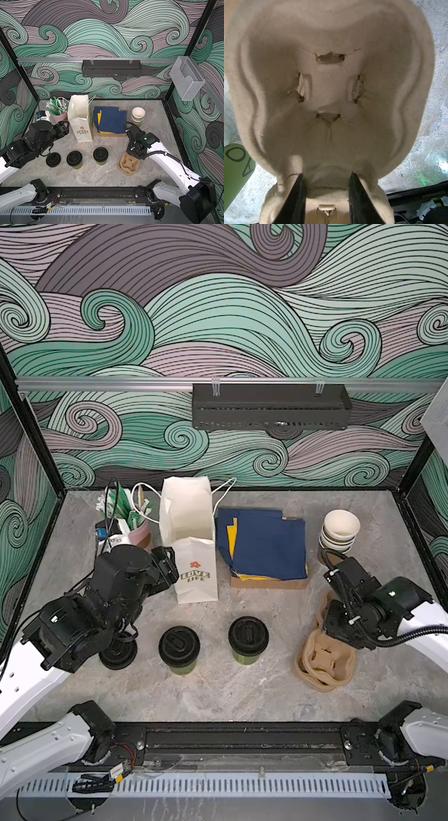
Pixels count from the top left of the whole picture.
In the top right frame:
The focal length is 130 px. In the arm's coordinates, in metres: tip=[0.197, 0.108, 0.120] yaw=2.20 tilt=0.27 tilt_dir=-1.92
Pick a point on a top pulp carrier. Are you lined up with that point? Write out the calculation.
Top pulp carrier: at (327, 92)
Spot straight below the gripper: (326, 180)
Offset right in the image ≈ -0.004 m
Offset up in the image ≈ 0.054 m
Image right, in the arm's axes = (cos(yaw), sin(yaw)) = (cos(2.20), sin(2.20)) = (-0.589, 0.808)
Image up, in the arm's axes = (-sin(yaw), cos(yaw)) = (-0.808, -0.589)
Move = offset right × image right + offset up × image up = -0.004 × (-0.589, 0.808) + 0.054 × (-0.808, -0.589) = (-0.041, -0.035) m
Target = tip + move = (0.197, 0.108) + (-0.041, -0.035) = (0.156, 0.073) m
Distance to move = √((-0.041)² + (-0.035)²) = 0.054 m
Lined up (within 0.02 m)? 0.054 ≥ 0.02, so no
